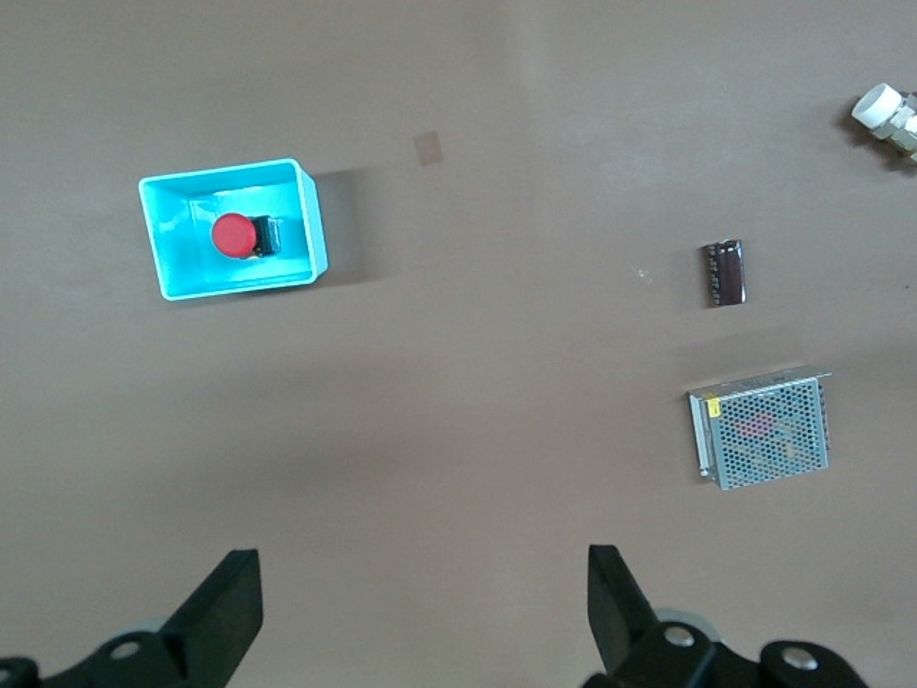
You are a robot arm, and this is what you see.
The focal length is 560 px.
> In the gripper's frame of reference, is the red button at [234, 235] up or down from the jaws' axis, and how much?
Up by 5.3 inches.
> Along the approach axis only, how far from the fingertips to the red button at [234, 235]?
Roughly 13.2 inches.
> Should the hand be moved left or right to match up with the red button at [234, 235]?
Left.
